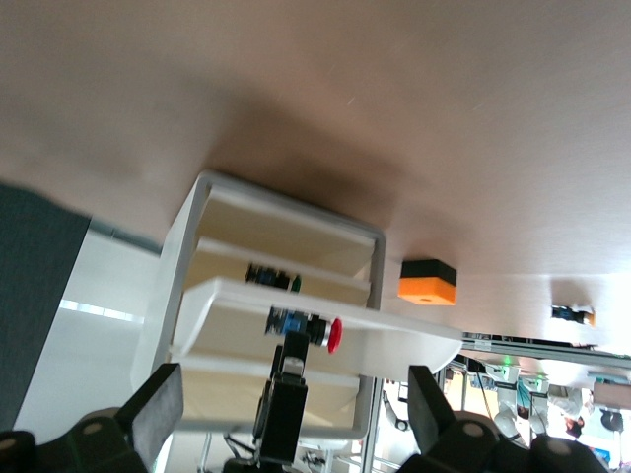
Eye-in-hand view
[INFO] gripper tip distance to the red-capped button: 23.7 cm
